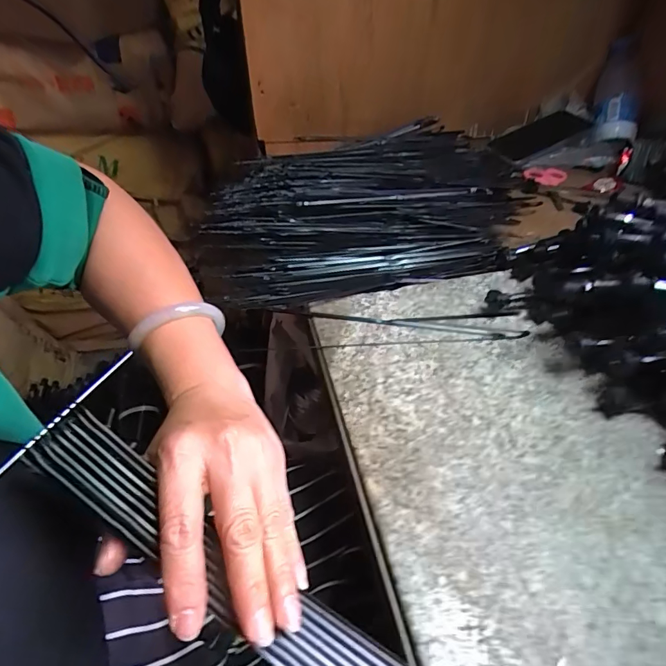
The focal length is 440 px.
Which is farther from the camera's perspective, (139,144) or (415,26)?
(139,144)

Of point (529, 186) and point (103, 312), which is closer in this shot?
point (103, 312)

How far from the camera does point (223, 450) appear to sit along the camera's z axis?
22.1 cm

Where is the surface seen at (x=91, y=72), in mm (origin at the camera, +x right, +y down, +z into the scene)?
(-504, -544, 911)

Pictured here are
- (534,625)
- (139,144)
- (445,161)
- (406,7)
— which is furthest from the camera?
(139,144)

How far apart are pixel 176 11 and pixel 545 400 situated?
3.547ft

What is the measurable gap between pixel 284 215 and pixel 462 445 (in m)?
0.314

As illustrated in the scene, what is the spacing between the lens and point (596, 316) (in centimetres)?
37.0

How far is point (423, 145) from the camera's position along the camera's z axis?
1.972 ft

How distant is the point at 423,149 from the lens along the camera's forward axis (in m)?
0.594

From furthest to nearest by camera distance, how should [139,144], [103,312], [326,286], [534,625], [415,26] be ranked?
[139,144] > [415,26] > [326,286] > [103,312] > [534,625]

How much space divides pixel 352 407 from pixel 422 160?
1.240 ft

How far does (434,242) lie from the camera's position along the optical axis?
1.631ft

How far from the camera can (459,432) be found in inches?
13.07

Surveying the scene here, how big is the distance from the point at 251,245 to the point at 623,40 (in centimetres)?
68.3

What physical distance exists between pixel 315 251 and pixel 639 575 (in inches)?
14.91

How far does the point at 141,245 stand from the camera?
1.061 feet

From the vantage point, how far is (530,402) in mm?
351

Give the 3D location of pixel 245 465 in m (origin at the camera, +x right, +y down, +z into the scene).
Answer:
(-0.045, 0.068, 0.223)

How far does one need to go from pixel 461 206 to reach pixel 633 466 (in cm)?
33.7

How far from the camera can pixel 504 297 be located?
1.316 ft

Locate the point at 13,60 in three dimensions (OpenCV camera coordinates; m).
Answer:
(-0.625, -0.532, 0.851)
